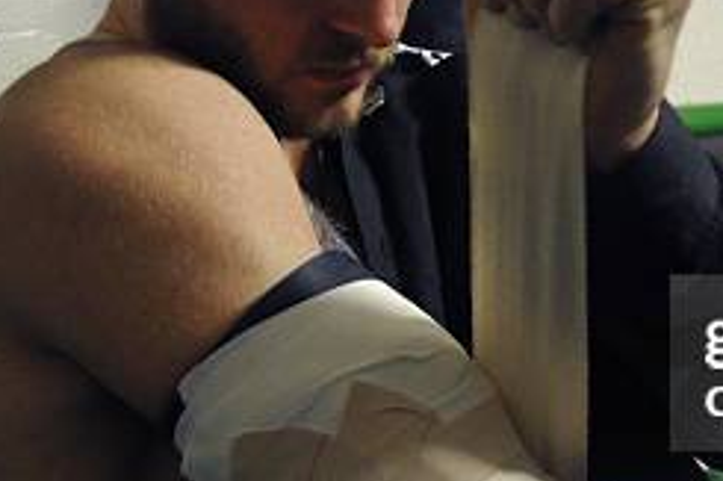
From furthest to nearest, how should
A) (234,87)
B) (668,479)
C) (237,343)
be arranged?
(668,479)
(234,87)
(237,343)

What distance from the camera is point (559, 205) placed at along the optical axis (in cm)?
62

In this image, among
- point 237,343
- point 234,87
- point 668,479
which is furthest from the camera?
point 668,479

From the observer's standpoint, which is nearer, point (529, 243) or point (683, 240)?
point (529, 243)

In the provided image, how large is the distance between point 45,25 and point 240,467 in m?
0.52

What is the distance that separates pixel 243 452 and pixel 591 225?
1.17 ft

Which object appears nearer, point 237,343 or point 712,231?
point 237,343

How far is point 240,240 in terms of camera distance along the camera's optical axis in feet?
1.96

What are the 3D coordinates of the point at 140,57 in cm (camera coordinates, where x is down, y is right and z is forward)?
(-10, -12, 68)

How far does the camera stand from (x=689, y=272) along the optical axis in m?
0.84

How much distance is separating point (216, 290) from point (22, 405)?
14 centimetres

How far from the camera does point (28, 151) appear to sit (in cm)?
64

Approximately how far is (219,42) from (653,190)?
11.7 inches

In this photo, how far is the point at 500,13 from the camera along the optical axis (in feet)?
2.12

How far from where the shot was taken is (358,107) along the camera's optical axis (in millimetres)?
776

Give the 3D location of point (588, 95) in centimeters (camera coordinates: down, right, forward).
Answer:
(-9, 14, 77)

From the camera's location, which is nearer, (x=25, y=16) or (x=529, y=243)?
(x=529, y=243)

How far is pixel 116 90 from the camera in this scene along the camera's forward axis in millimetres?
650

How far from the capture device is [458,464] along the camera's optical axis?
1.89ft

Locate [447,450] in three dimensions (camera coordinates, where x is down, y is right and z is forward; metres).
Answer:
(0.10, 0.04, 0.58)

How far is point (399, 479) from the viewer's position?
57 centimetres

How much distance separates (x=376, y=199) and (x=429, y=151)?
76mm

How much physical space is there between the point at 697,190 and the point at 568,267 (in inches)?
9.8
